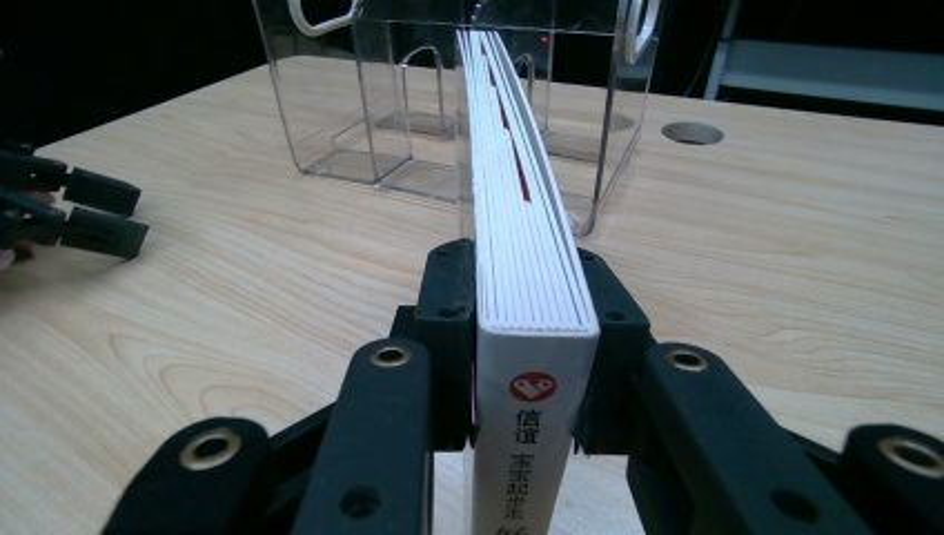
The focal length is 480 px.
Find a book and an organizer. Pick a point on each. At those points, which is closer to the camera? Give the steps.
Book: at (524, 224), depth ≈ 9.0 cm
Organizer: at (368, 101), depth ≈ 31.6 cm
Depths: 9.0 < 31.6
Closer to the camera: book
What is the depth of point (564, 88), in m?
0.52
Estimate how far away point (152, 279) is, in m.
0.29
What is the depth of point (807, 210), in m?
0.31
